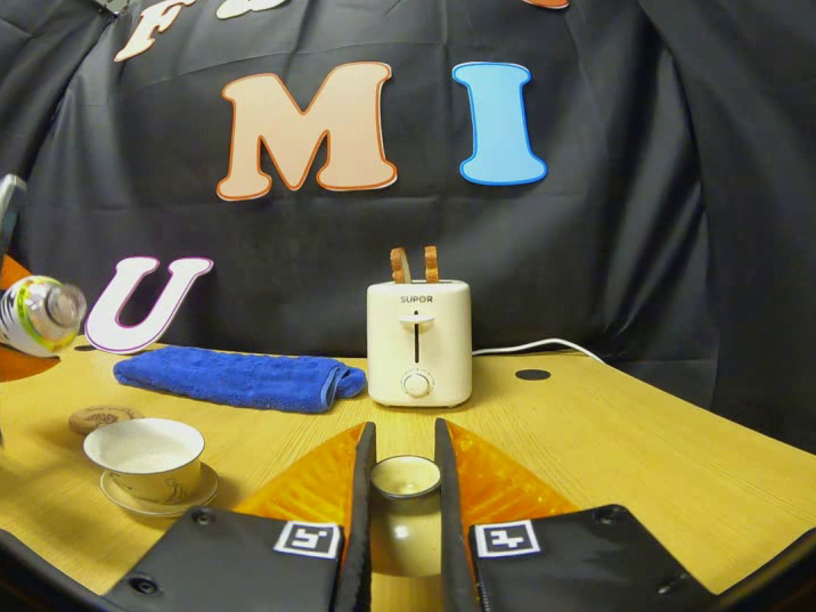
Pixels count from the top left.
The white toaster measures 131 millimeters across.
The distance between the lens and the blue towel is 458 millimeters.
